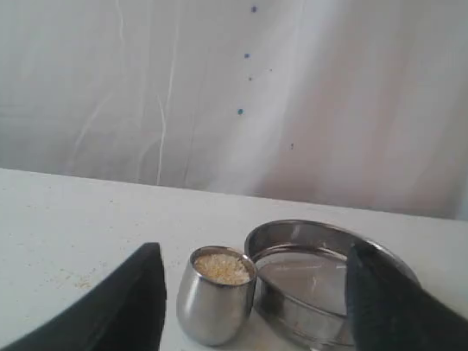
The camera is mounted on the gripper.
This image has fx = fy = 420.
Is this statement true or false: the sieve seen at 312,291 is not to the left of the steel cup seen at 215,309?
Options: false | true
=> true
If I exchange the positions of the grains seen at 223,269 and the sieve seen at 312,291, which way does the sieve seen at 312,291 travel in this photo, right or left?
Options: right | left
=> left
